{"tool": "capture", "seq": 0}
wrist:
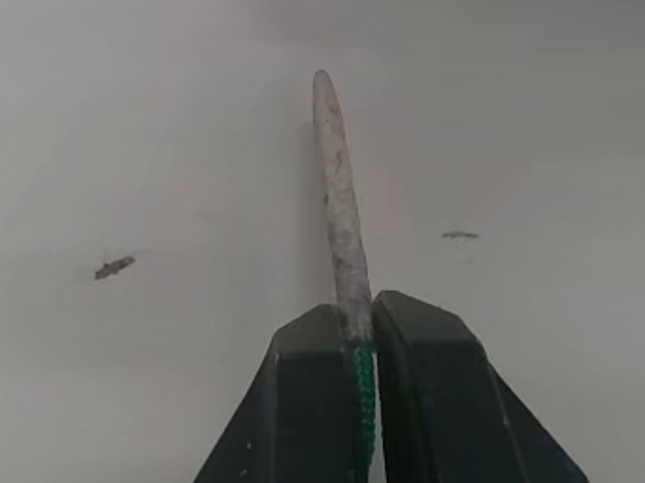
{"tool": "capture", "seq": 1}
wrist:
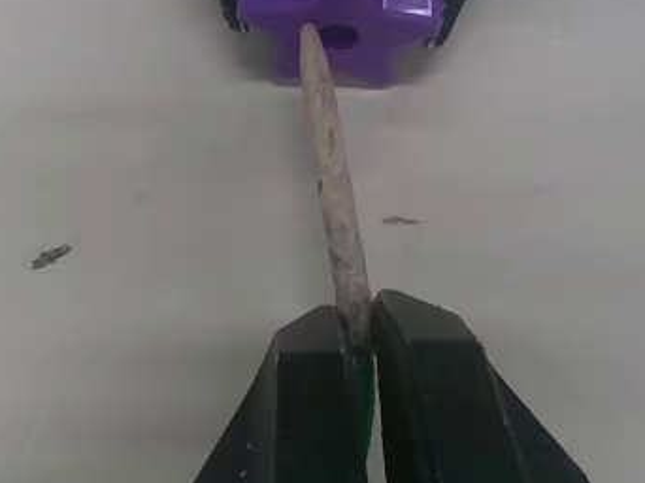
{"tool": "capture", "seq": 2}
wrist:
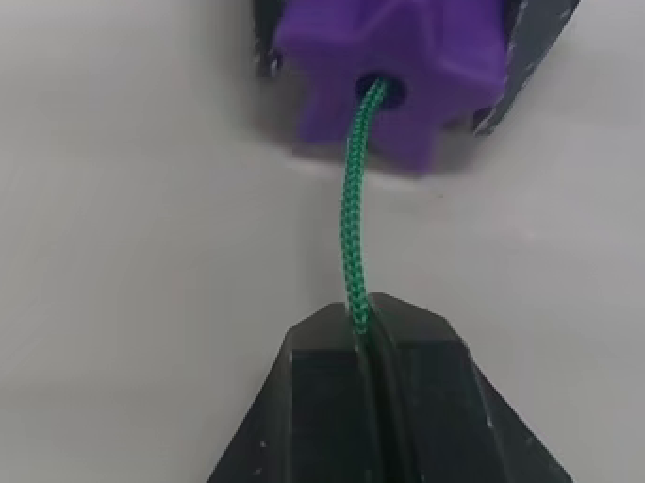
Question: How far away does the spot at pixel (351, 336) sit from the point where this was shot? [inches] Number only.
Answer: 3

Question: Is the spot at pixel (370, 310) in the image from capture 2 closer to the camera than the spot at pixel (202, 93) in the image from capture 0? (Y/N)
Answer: Y

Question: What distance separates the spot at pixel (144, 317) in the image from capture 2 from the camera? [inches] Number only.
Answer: 4

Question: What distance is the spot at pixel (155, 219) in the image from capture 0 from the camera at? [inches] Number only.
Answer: 5

